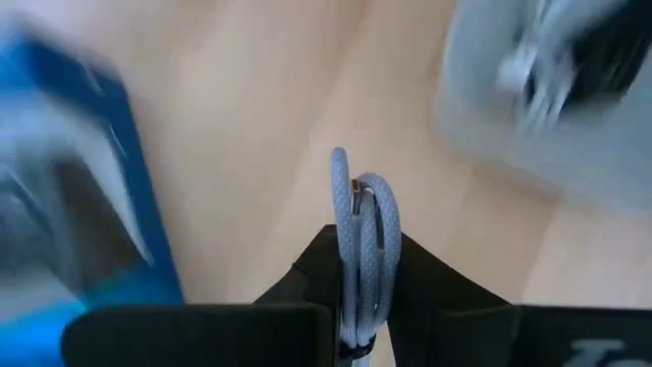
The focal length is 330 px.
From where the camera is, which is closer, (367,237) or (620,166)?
(367,237)

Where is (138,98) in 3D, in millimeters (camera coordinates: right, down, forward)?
(-126, -59, 217)

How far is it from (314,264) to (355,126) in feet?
0.442

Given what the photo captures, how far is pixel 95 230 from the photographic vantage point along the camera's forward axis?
162mm

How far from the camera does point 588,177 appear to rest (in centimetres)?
18.0

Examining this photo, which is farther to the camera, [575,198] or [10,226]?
[575,198]

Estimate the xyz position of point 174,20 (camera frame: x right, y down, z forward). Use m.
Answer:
(-0.104, -0.112, 0.220)

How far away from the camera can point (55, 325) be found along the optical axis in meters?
0.141

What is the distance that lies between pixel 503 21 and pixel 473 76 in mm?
37

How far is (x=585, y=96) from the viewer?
177 millimetres

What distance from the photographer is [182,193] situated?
207 mm

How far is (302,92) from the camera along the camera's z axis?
8.06 inches

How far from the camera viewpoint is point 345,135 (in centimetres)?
19.9

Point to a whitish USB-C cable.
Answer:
(359, 255)

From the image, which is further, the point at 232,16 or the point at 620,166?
the point at 232,16

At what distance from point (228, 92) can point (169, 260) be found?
110 mm

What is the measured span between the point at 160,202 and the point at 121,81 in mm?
87

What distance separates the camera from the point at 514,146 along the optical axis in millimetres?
186
